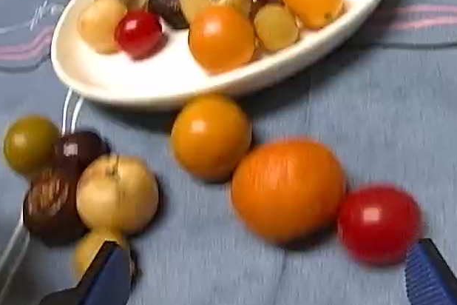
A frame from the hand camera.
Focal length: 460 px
[request] Is the big orange @ (290, 185) narrow enough to fit between fingers with a 30 mm opening?
[reply] No
[request] For horizontal centring in the photo, must the red tomato @ (381, 215) travel left or right?
[reply] Left
[request] Toward which side of the frame must the big orange @ (290, 185) be moved to get to the pale round fruit @ (101, 15)? Say left or right.
[reply] Left
[request] The big orange @ (290, 185) is the goal; which way does the white plate @ (167, 72) move relative to the camera: farther or closer?
[reply] Closer
[request] With the red tomato @ (381, 215) as the reference, is the white plate @ (167, 72) to its left or right in the image?
[reply] Left
[request] In the photo, does the big orange @ (290, 185) lie right or left of the smaller orange @ (221, 41)?
[reply] Right
